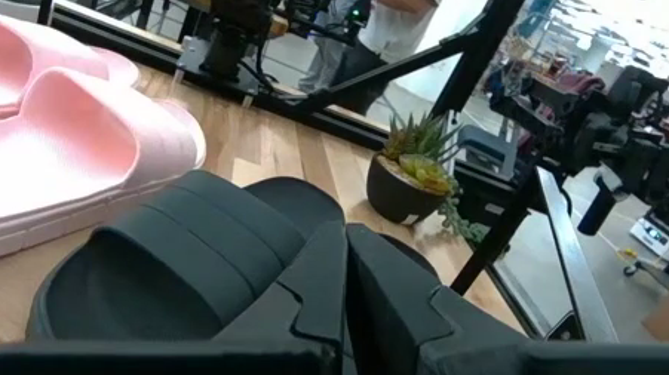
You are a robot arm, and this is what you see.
**Work out which of the spot at pixel (245, 91) and the spot at pixel (396, 194) is closer to the camera. Answer in JSON.**
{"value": "spot at pixel (396, 194)"}

**I'm trying to figure out if the spot at pixel (309, 126) or the spot at pixel (116, 249) is closer to the camera. Which? Answer in JSON.**
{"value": "spot at pixel (116, 249)"}

**Depth estimate for the spot at pixel (131, 326), please. Report lengths in centimeters. Answer in JSON.**
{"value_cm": 20.0}

**Less than 20 cm between the lens and the spot at pixel (74, 85)? Answer in JSON.**
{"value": false}

**From where this photo was taken, how far away is the spot at pixel (648, 260) in centimeters? Answer in JSON.**
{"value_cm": 411.3}

**From the spot at pixel (245, 91), how far is the spot at pixel (131, 326) in centimeters? Answer in JSON.**
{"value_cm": 55.7}

**Next, the distance between the spot at pixel (396, 194) and the spot at pixel (648, 260). Report lengths in centimeters. Answer in JSON.**
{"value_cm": 438.8}

**How far off is the spot at pixel (116, 249) from the spot at pixel (74, 85) in centimeters? Answer in JSON.**
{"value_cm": 12.9}

